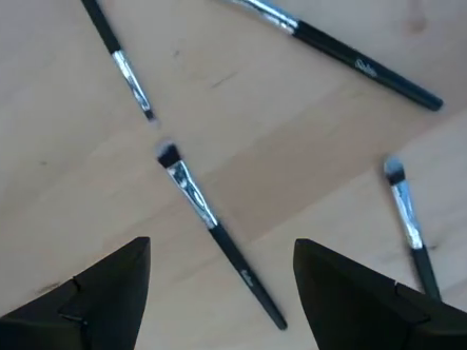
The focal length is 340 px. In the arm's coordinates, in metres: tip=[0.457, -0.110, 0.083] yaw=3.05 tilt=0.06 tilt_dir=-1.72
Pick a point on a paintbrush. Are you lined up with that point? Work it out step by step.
Paintbrush: at (171, 161)
Where the gripper would land: (207, 184)
Offset right in the image ≈ -0.020 m
Offset up in the image ≈ 0.013 m
Image right, in the arm's axes = (cos(yaw), sin(yaw)) = (cos(3.05), sin(3.05)) = (-0.996, 0.091)
Image up, in the arm's axes = (-sin(yaw), cos(yaw)) = (-0.091, -0.996)
Move = offset right × image right + offset up × image up = -0.020 × (-0.996, 0.091) + 0.013 × (-0.091, -0.996) = (0.019, -0.015) m
New position = tip + move = (0.457, -0.110) + (0.019, -0.015) = (0.476, -0.125) m
Length of the move = √(0.019² + (-0.015)²) = 0.024 m
Lined up (within 0.02 m)? 0.024 ≥ 0.02, so no
